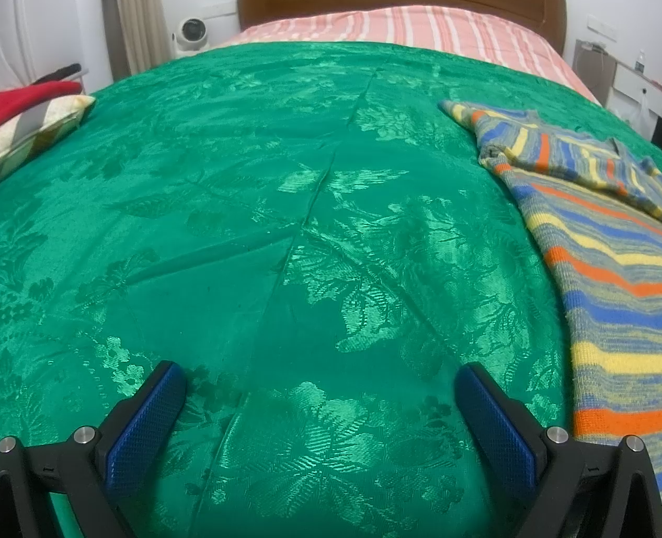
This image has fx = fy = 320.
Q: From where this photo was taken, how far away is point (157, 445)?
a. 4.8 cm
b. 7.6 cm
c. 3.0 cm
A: b. 7.6 cm
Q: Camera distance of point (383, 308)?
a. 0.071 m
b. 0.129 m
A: b. 0.129 m
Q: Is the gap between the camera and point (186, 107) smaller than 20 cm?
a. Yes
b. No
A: b. No
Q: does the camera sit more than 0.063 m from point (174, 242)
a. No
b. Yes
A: b. Yes
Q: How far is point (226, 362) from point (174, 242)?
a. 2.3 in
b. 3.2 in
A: b. 3.2 in
